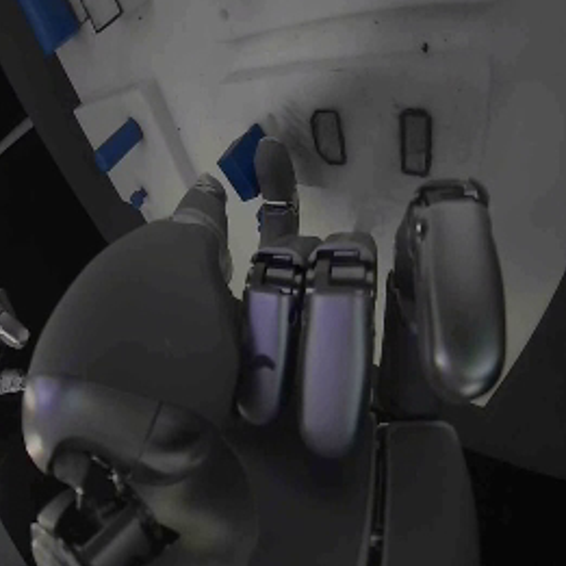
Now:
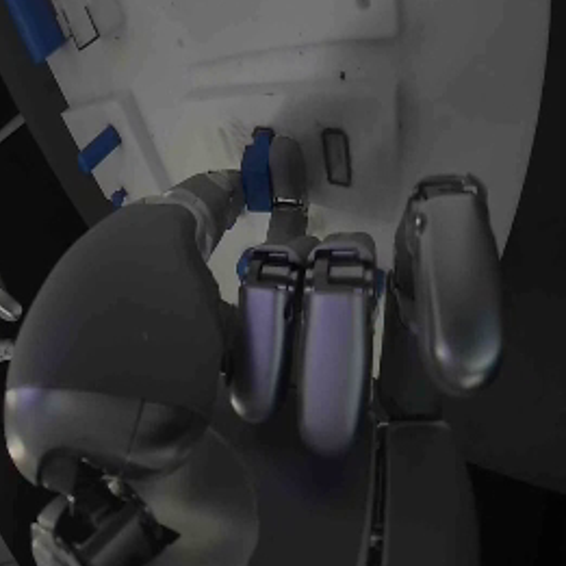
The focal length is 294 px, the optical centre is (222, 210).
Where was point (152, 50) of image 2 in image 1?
[184, 28]
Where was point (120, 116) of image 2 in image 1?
[142, 107]
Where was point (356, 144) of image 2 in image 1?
[440, 126]
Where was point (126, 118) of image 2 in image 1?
[150, 109]
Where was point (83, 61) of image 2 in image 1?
[99, 48]
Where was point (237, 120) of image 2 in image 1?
[292, 103]
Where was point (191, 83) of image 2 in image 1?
[232, 63]
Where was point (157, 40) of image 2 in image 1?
[191, 15]
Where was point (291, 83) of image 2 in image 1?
[362, 57]
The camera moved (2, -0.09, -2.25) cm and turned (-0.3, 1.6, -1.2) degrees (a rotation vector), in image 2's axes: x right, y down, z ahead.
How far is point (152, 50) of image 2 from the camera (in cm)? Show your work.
In image 1: (184, 28)
Lens distortion: too large to triangulate
Depth ≈ 16.6 cm
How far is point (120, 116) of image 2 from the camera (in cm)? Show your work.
In image 1: (142, 107)
Lens distortion: too large to triangulate
Depth ≈ 21.3 cm
